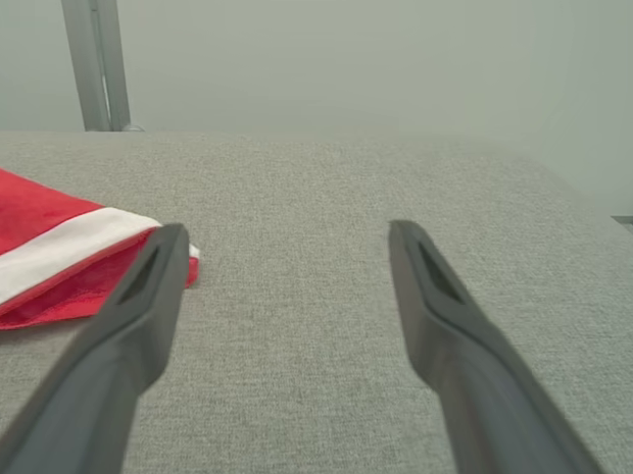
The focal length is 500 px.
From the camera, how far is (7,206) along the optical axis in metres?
0.25

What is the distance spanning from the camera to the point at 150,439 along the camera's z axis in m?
0.21

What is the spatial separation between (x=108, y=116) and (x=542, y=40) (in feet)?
2.23

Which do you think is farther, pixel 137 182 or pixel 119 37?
pixel 119 37

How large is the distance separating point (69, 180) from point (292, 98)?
48.0 cm

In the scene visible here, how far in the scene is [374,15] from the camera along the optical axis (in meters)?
0.72

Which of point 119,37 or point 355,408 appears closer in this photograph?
point 355,408

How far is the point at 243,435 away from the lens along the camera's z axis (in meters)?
0.22

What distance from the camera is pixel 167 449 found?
210 mm

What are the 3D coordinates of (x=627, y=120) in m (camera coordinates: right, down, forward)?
(0.519, -0.196, 0.871)

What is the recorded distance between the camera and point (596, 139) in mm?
884

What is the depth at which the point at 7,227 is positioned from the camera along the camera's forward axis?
0.816 feet

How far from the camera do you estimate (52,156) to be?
39.8 cm

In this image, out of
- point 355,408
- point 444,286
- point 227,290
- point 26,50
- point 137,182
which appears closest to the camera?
point 444,286

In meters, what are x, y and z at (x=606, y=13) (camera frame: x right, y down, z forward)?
(0.434, -0.334, 0.760)

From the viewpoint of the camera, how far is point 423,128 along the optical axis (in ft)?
2.75

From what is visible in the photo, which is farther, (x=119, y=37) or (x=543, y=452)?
(x=119, y=37)

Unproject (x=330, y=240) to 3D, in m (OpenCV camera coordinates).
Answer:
(0.009, 0.002, 0.333)

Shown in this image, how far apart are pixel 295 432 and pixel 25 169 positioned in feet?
0.97

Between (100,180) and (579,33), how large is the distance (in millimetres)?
741

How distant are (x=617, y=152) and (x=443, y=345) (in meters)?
0.97

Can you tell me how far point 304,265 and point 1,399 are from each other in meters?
0.17

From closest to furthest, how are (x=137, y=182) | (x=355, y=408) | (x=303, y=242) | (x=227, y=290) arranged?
(x=355, y=408)
(x=227, y=290)
(x=303, y=242)
(x=137, y=182)
